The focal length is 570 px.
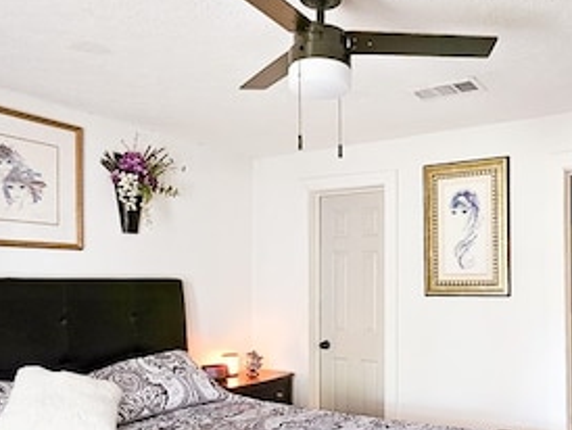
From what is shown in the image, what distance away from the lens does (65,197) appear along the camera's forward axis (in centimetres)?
335

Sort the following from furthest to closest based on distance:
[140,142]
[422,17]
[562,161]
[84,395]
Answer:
[140,142]
[562,161]
[84,395]
[422,17]

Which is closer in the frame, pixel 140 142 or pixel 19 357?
pixel 19 357

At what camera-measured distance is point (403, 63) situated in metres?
2.59

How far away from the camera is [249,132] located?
3769 millimetres

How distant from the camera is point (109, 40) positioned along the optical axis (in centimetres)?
253

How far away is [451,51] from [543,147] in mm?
1781

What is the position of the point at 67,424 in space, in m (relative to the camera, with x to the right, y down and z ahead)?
(-0.85, 0.85, 2.38)

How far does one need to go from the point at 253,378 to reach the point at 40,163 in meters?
1.79

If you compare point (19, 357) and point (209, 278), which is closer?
point (19, 357)

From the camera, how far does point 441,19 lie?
2.14m

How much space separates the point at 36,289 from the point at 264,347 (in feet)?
5.90

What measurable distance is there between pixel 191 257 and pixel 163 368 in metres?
0.99

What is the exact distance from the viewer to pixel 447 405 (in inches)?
133

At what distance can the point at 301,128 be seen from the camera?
3.52 m

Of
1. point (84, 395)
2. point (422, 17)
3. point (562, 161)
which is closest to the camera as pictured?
point (422, 17)

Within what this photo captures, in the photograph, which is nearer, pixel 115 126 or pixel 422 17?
pixel 422 17

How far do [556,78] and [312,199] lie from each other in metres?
1.99

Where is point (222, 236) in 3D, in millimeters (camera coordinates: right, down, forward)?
(-416, 179, 4203)

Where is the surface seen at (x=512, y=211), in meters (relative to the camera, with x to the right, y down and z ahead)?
(1.35, -0.02, 3.26)

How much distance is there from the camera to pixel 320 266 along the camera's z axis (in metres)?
4.26

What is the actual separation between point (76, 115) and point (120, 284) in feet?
3.11

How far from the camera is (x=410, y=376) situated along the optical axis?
11.7ft
